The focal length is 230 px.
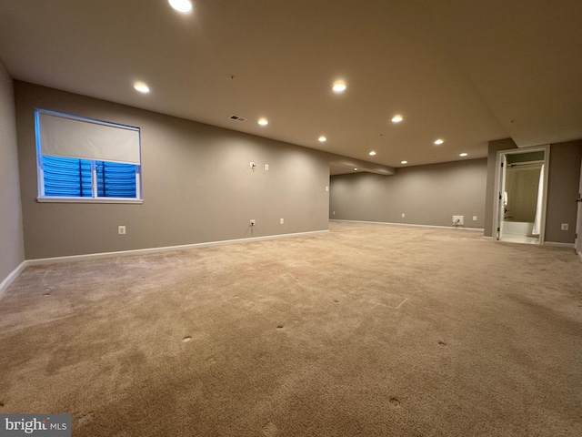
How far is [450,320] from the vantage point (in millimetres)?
1768

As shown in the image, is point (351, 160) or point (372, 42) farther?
point (351, 160)

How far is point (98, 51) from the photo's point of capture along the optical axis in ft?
8.01

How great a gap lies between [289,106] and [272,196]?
7.90ft

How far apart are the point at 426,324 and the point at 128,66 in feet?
13.2

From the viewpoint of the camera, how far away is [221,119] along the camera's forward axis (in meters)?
4.41

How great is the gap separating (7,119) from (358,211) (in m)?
10.4

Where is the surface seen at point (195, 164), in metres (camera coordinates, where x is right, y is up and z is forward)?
(-1.89, 1.08, 4.57)

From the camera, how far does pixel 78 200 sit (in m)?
3.49

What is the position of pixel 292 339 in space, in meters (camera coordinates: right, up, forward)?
(0.01, -0.80, 1.52)

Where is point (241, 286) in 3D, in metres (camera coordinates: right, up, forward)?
(-0.54, -0.74, 2.49)

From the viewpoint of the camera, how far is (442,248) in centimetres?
478

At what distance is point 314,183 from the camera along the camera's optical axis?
675 cm

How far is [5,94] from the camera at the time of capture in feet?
8.80

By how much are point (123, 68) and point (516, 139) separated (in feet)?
22.5

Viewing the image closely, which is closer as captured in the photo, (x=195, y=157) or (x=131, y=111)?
(x=131, y=111)

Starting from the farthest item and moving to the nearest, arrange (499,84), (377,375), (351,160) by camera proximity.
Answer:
(351,160) > (499,84) > (377,375)

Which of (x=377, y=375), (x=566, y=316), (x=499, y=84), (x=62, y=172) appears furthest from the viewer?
(x=62, y=172)

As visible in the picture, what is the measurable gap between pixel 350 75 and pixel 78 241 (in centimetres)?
458

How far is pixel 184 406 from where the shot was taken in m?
1.01

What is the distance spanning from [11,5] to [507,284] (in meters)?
5.38

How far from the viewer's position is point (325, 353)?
1376 mm
